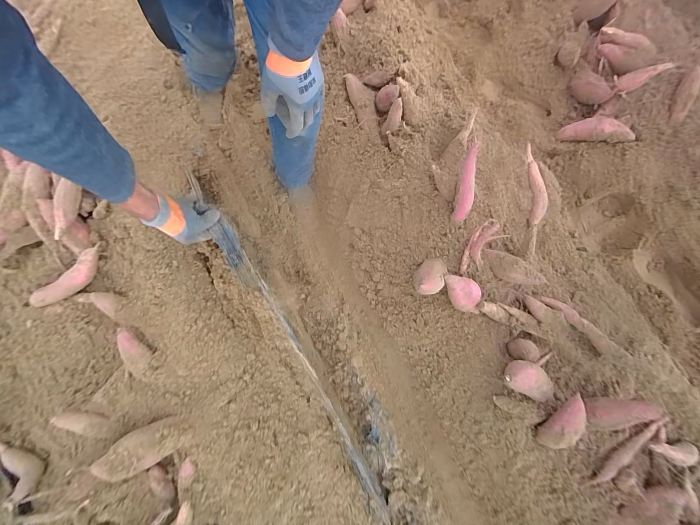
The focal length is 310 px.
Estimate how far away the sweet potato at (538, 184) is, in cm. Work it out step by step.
Opposite edges: (530, 143), (533, 226)
Real size ~ 26.3 cm
Size in pixels = sqrt((533 - 530)**2 + (226 - 143)**2) = 83 px
Distance = focal length * real size / size in pixels = 310 * 26.3 / 83 = 98.2 cm
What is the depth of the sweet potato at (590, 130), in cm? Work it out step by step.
Opposite edges: (555, 133), (635, 135)
Real size ~ 28.6 cm
Size in pixels = sqrt((635 - 555)**2 + (135 - 133)**2) = 80 px
Distance = focal length * real size / size in pixels = 310 * 28.6 / 80 = 110.8 cm
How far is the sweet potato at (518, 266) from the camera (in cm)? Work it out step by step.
Opposite edges: (482, 256), (547, 282)
Real size ~ 18.5 cm
Size in pixels = sqrt((547 - 482)**2 + (282 - 256)**2) = 70 px
Distance = focal length * real size / size in pixels = 310 * 18.5 / 70 = 81.9 cm
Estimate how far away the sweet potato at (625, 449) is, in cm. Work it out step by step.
Opposite edges: (593, 484), (660, 418)
Real size ~ 23.0 cm
Size in pixels = sqrt((660 - 593)**2 + (484 - 418)**2) = 94 px
Distance = focal length * real size / size in pixels = 310 * 23.0 / 94 = 75.9 cm
